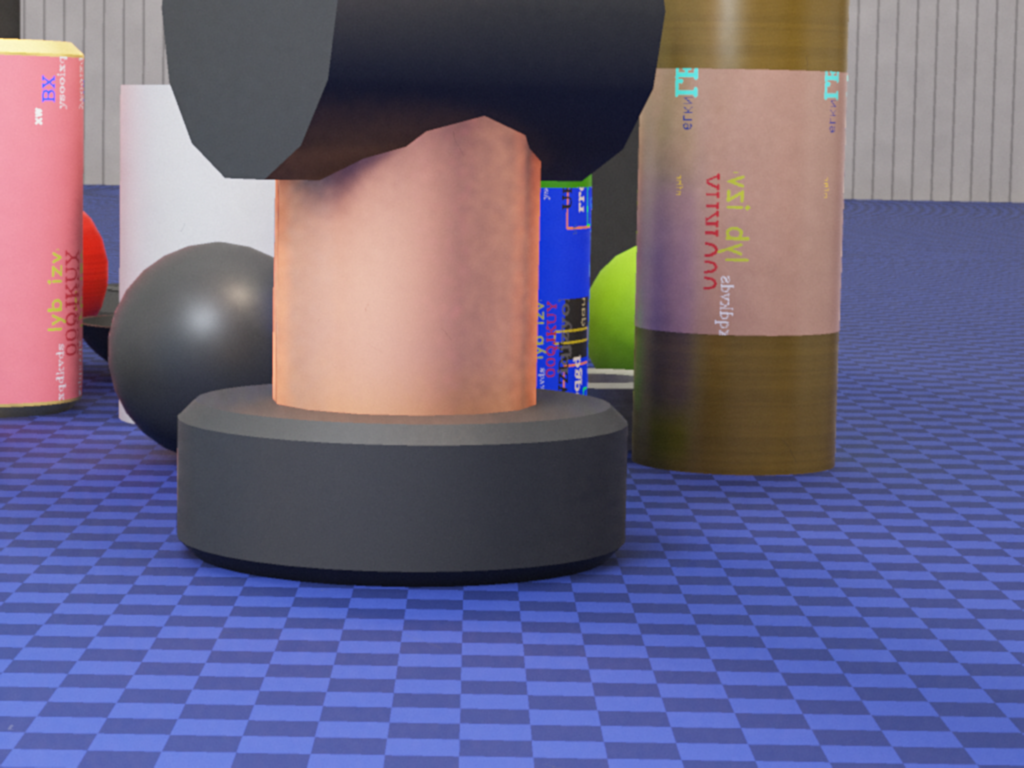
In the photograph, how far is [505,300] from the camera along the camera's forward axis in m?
0.606

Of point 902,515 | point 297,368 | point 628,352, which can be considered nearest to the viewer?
point 297,368

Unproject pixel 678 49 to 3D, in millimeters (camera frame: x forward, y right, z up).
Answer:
(776, 47, 95)

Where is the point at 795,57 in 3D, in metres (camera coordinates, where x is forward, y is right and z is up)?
(0.770, 0.080, 0.092)

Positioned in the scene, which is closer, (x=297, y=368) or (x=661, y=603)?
(x=661, y=603)

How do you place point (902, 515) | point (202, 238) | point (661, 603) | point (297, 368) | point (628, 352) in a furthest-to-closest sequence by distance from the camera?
point (628, 352), point (202, 238), point (902, 515), point (297, 368), point (661, 603)

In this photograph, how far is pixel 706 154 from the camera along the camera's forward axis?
0.773 meters

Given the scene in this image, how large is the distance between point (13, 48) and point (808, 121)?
10.44 inches

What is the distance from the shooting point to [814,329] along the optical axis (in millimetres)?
783

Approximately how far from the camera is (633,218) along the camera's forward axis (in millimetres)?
1278

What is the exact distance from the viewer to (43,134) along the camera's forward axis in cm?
88.2

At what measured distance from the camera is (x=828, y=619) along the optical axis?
0.555m

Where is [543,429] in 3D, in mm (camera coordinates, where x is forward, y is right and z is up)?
(590, 7, -10)

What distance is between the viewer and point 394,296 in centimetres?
59.5

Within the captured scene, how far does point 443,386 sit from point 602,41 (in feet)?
0.275

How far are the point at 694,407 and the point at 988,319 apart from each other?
2.241 ft

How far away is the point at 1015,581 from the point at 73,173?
0.403 meters

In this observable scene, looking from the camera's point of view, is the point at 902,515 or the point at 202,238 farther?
the point at 202,238

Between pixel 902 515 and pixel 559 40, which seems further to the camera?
pixel 902 515

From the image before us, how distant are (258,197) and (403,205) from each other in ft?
0.885

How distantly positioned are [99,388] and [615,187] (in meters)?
0.373

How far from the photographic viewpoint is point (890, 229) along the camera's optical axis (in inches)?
104.40

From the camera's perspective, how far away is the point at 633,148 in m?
1.286
